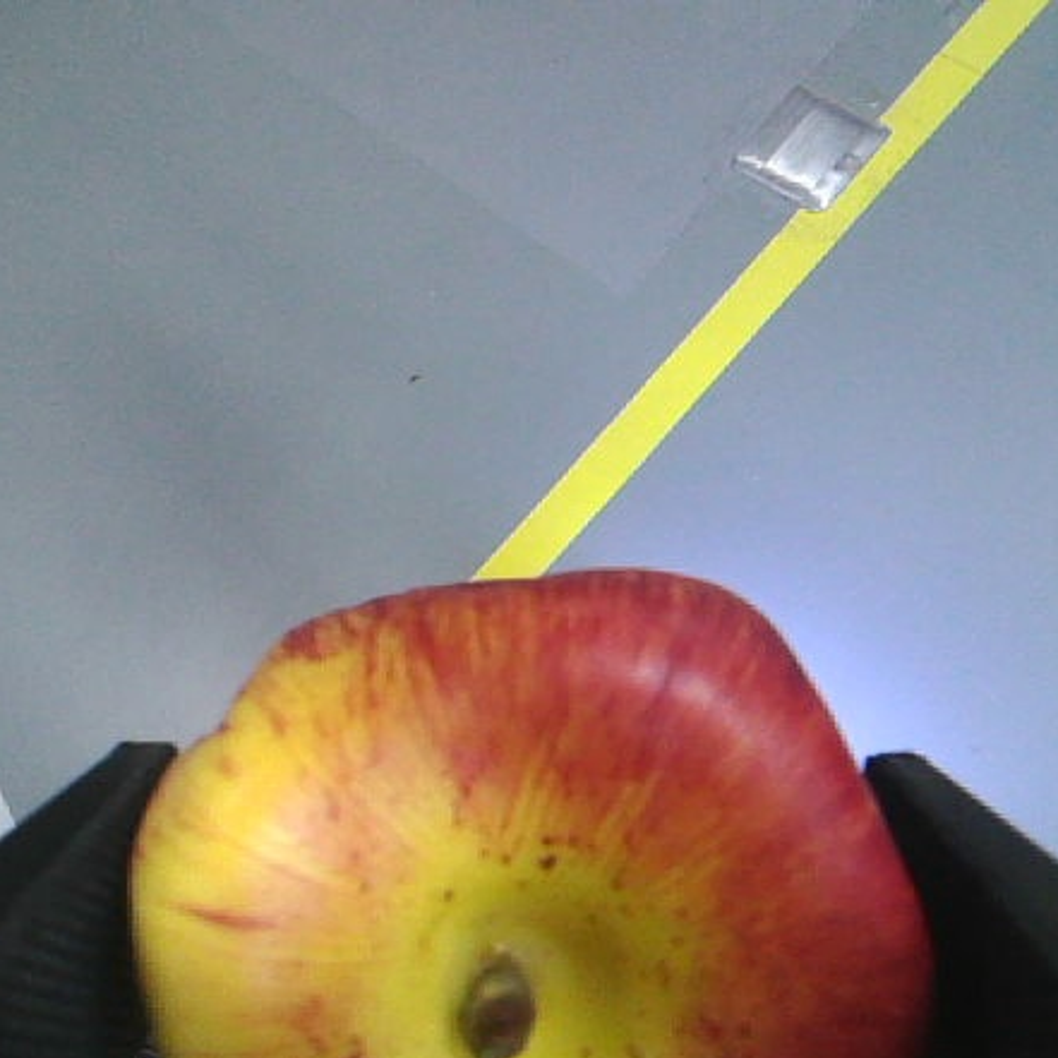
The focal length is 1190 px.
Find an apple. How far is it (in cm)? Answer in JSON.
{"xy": [521, 864], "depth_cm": 10.0}
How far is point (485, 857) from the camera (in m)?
0.099
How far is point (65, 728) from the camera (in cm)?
122.4
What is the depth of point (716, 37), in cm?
135.8
